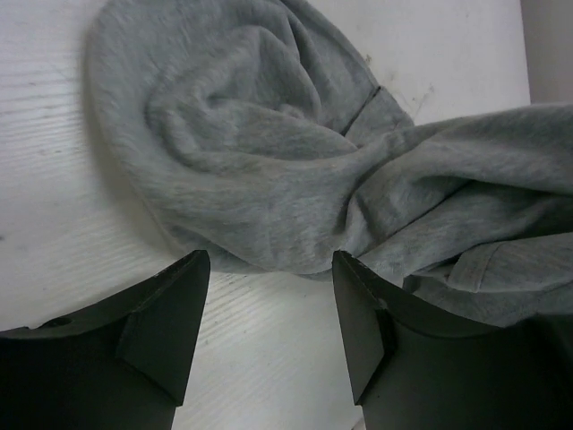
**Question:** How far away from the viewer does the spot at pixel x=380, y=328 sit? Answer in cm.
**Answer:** Looking through the camera, the spot at pixel x=380, y=328 is about 7.7 cm away.

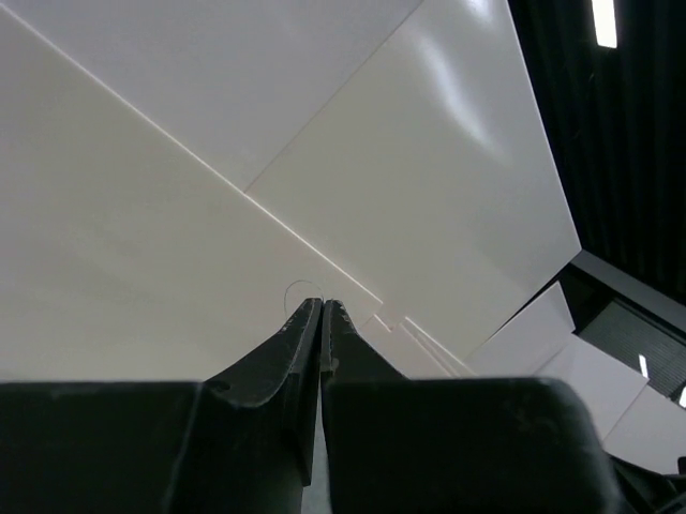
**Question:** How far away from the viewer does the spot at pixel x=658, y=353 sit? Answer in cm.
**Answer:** Looking through the camera, the spot at pixel x=658, y=353 is about 358.6 cm away.

